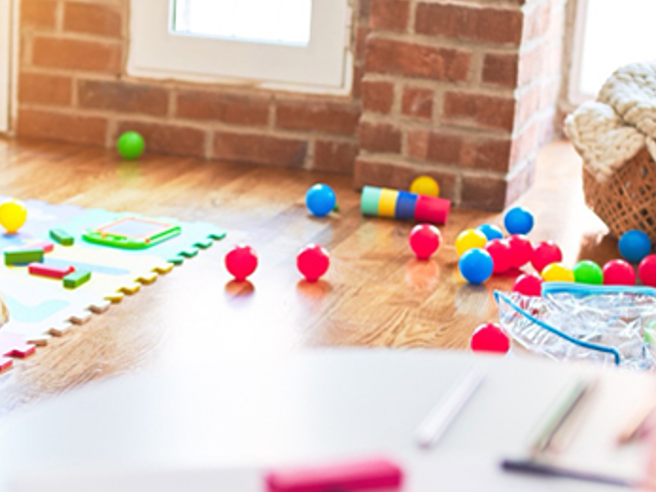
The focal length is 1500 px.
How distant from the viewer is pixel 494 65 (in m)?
3.43

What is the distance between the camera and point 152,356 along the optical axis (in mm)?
2378

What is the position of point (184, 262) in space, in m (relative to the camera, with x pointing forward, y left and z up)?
(2.92, 0.28, -0.03)

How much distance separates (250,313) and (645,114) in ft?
3.25

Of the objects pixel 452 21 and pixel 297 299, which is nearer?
pixel 297 299

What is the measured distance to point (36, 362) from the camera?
2.30m

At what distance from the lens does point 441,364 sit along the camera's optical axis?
107 cm

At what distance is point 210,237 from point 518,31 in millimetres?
851

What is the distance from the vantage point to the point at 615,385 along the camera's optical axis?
1050 mm

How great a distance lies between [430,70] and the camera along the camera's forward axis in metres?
3.49

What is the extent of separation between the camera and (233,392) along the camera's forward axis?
1014 mm

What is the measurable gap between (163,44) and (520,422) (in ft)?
9.91

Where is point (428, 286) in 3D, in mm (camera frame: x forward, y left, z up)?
(2883, -188, -77)

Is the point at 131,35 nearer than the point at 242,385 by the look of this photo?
No

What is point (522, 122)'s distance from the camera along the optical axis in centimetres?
358

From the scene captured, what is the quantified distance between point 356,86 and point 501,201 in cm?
52

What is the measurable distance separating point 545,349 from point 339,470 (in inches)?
64.8

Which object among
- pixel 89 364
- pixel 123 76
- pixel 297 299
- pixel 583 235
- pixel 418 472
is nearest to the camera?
pixel 418 472

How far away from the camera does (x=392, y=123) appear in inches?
141

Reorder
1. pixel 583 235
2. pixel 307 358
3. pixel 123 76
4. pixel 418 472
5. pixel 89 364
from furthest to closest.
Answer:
pixel 123 76, pixel 583 235, pixel 89 364, pixel 307 358, pixel 418 472

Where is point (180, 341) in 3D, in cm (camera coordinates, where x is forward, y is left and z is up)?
(246, 24, -16)

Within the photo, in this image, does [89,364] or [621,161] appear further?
[621,161]

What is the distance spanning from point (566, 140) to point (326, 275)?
1713 millimetres
